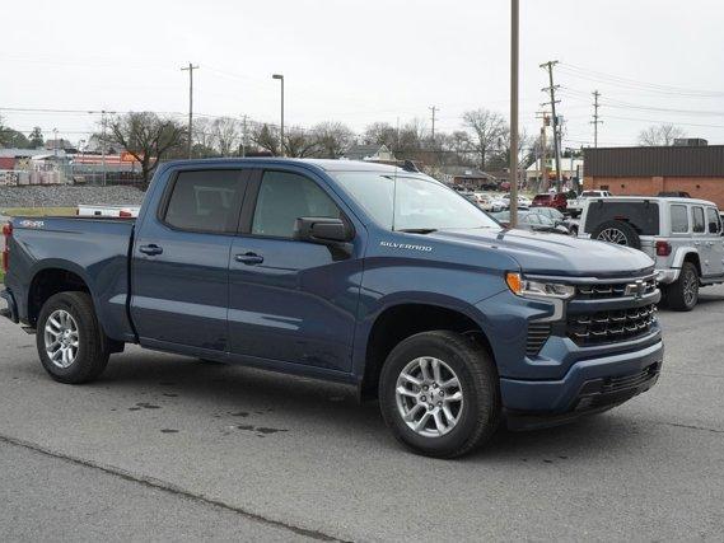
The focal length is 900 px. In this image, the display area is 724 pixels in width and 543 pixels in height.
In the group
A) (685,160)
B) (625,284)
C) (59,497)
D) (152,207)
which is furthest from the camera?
(685,160)

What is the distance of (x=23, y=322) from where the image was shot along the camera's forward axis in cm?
835

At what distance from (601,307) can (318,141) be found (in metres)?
72.7

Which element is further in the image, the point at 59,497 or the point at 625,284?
the point at 625,284

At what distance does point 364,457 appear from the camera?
19.0 feet

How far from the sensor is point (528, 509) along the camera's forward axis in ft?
15.8

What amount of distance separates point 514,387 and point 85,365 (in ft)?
13.1

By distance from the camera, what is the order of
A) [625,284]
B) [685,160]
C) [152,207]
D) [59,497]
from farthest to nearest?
[685,160]
[152,207]
[625,284]
[59,497]

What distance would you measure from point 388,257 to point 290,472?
5.01ft

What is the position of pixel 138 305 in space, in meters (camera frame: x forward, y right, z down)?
(7.29, -1.81, 0.28)

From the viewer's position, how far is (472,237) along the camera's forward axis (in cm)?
614

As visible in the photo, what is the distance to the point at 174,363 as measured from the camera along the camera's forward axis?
9.13m

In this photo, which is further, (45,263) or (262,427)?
(45,263)

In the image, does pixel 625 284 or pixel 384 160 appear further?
pixel 384 160

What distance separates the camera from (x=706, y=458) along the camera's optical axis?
5.85m

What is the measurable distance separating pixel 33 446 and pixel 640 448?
4006 mm

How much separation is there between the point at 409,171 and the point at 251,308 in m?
1.85

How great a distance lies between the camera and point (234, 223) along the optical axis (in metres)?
6.85

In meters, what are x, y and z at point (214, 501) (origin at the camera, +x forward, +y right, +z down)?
(4.86, -0.80, 1.24)

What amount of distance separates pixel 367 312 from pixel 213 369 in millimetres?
3251

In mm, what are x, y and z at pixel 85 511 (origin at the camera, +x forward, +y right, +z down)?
(4677, -1436, 1251)

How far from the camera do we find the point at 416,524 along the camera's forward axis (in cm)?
456

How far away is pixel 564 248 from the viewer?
5866 millimetres
